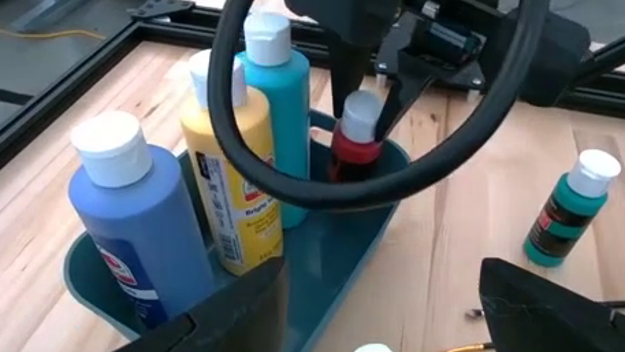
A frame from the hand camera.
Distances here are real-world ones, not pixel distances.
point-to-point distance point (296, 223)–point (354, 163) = 4 in
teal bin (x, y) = (315, 275)
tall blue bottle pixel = (140, 221)
